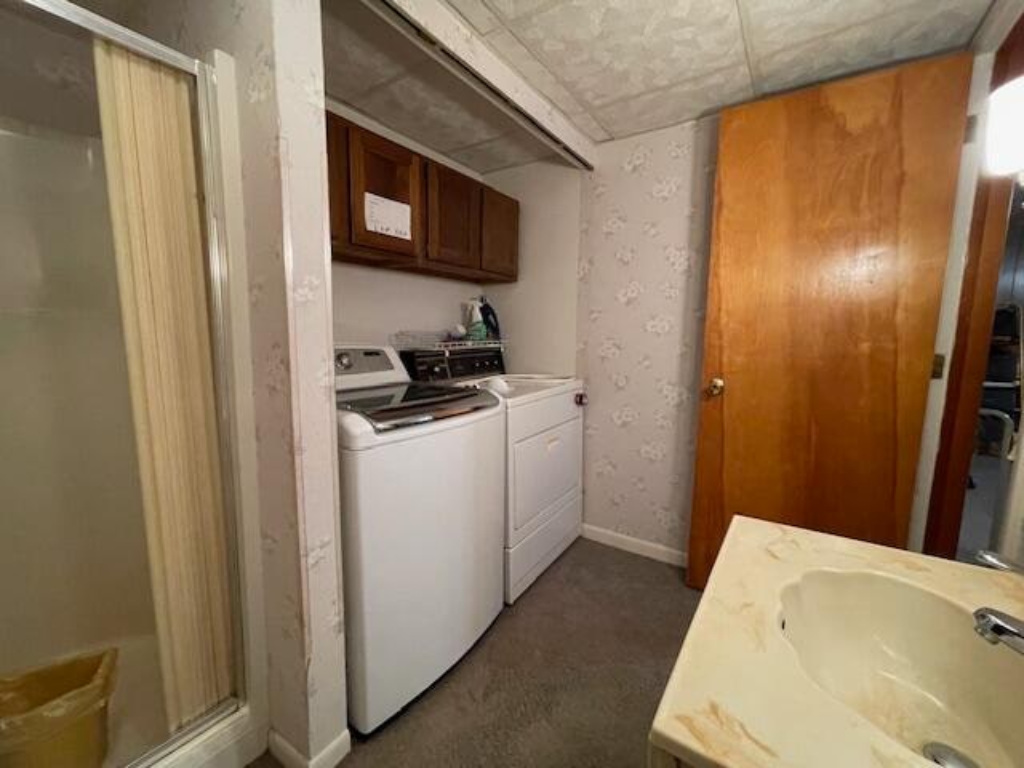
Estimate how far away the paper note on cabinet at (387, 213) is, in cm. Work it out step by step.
Edge pixels: (363, 211), (411, 222)
True size: about 19.2 cm
Apparent size = sqrt((411 - 363)^2 + (222 - 211)^2) = 49 px
Focal length: about 400 px
Depth = focal length * true size / apparent size = 400 * 19.2 / 49 = 156.7 cm
